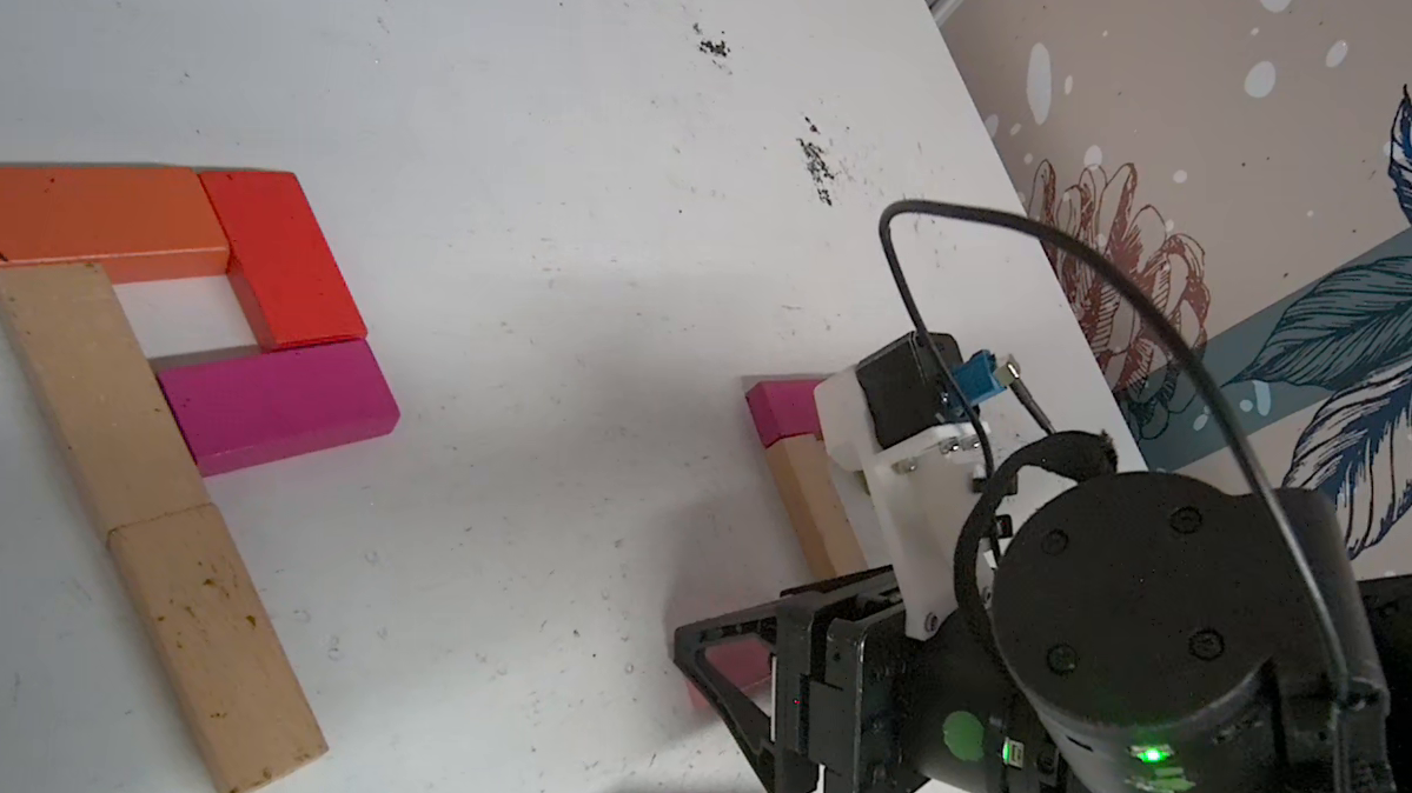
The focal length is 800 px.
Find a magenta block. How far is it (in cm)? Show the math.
Pixel: (271, 406)
Opposite edges: (269, 353), (293, 456)
Span in pixels = sqrt((293 - 269)^2 + (456 - 353)^2) = 106 px
Real span ≈ 3.2 cm
Distance from the camera = focal length * real span / span in pixels = 800 * 3.2 / 106 = 24.2 cm
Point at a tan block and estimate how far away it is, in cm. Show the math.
Pixel: (254, 730)
Opposite edges: (156, 518), (276, 777)
Span in pixels = sqrt((276 - 156)^2 + (777 - 518)^2) = 285 px
Real span ≈ 7.5 cm
Distance from the camera = focal length * real span / span in pixels = 800 * 7.5 / 285 = 21.1 cm
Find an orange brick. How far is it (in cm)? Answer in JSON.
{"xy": [130, 220], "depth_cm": 23.9}
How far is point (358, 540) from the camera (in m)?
0.264
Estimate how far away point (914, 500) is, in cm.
26.6
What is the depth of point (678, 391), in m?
0.379
